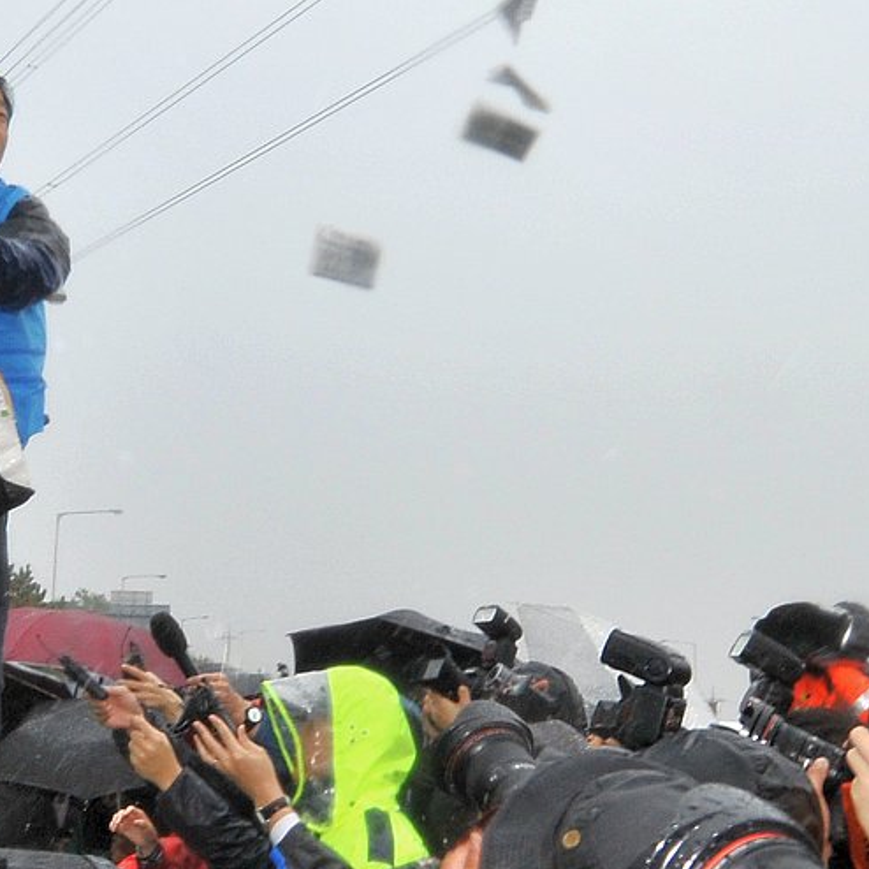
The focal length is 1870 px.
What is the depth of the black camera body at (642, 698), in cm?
346.1
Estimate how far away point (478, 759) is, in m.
3.27
